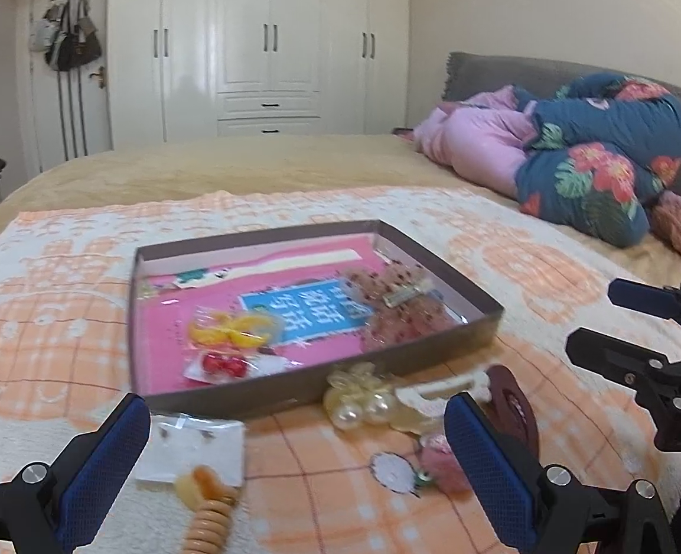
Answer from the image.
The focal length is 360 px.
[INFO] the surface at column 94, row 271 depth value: 0.363 m
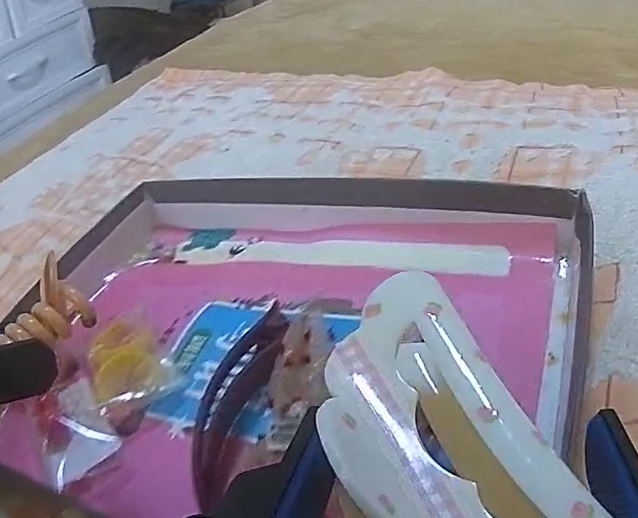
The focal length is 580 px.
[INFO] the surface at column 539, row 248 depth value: 0.295 m
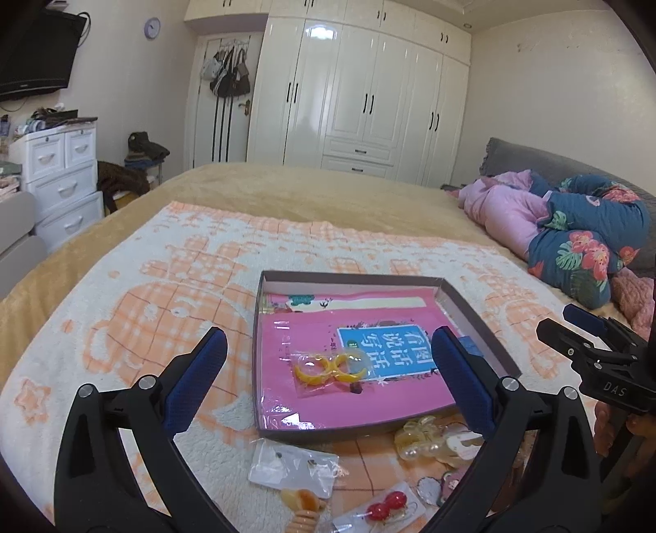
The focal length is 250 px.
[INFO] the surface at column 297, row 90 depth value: 2.141 m
